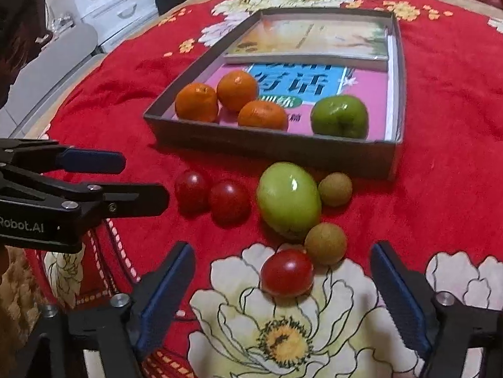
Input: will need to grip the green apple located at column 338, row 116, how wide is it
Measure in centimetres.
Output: 3.9 centimetres, roughly.
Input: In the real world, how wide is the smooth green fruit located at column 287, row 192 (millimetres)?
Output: I'd put it at 46 millimetres.
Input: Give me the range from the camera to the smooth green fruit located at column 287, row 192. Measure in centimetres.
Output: I'd say 16.0 centimetres.
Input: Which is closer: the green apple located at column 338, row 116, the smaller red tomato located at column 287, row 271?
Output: The smaller red tomato is nearer the lens.
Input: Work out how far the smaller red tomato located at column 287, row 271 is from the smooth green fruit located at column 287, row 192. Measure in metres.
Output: Best guess: 0.047 metres.
